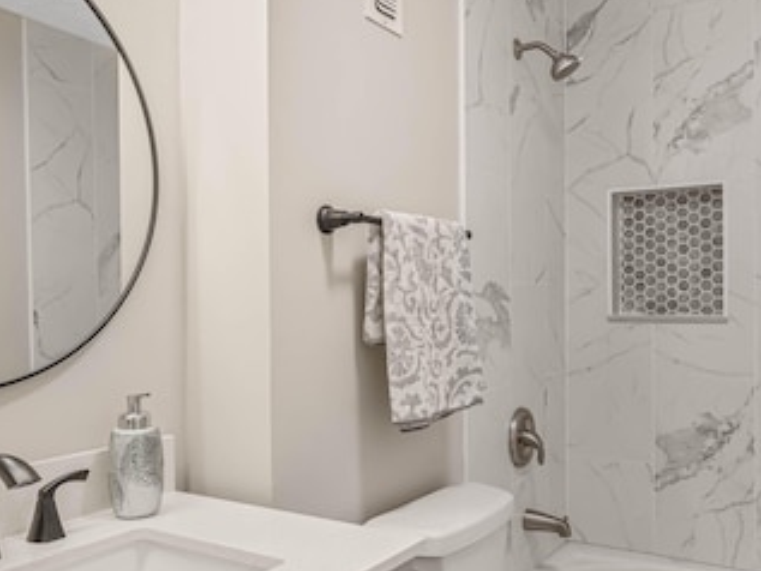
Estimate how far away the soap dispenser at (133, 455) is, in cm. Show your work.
Opposite edges: (137, 393), (136, 519)
Physical size ~ 21.6 cm
Size in pixels = sqrt((137 - 136)**2 + (519 - 393)**2) = 126 px
Focal length ~ 740 px
Depth = focal length * physical size / size in pixels = 740 * 21.6 / 126 = 126.9 cm
